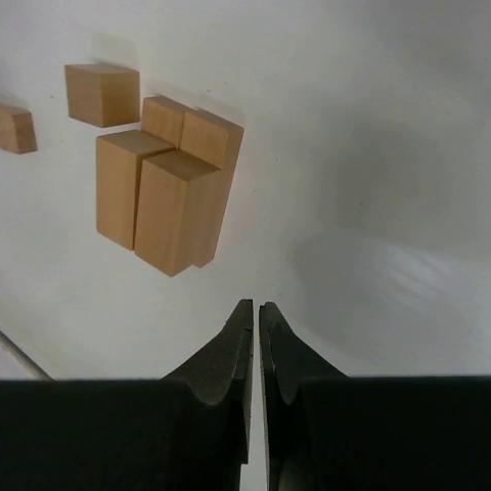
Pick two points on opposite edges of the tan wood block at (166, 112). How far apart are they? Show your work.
True span ≈ 1.8 cm
Edges: (156, 135), (172, 100)
Span in the image = √((172 - 156)² + (135 - 100)²) = 38 px
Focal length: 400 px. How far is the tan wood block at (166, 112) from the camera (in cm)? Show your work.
Distance = focal length × true span / span in the image = 400 × 1.8 / 38 = 18.9 cm
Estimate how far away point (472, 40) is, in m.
0.13
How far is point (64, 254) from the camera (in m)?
0.29
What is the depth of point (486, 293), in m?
0.16
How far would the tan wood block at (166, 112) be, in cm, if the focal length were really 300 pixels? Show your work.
Distance = focal length × true span / span in the image = 300 × 1.8 / 38 = 14.2 cm
